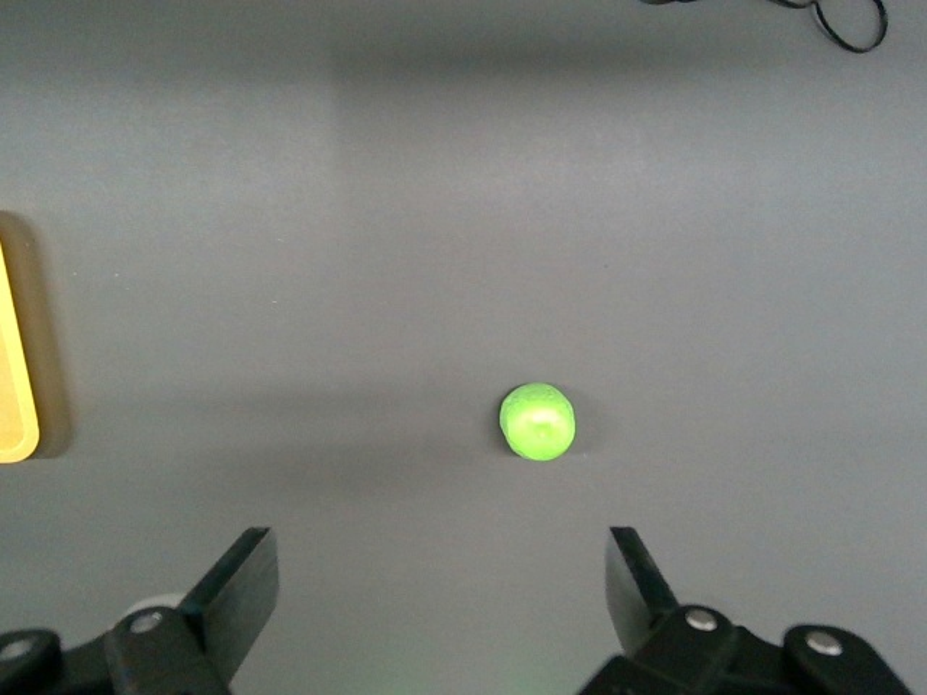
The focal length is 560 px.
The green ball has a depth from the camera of 53.7 centimeters.
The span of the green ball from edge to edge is 7.2 centimeters.
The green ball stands 6.8 centimeters high.
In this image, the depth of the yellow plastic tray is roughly 60.2 centimeters.
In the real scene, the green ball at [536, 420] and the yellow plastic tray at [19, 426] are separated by 55.6 centimeters, point to point.
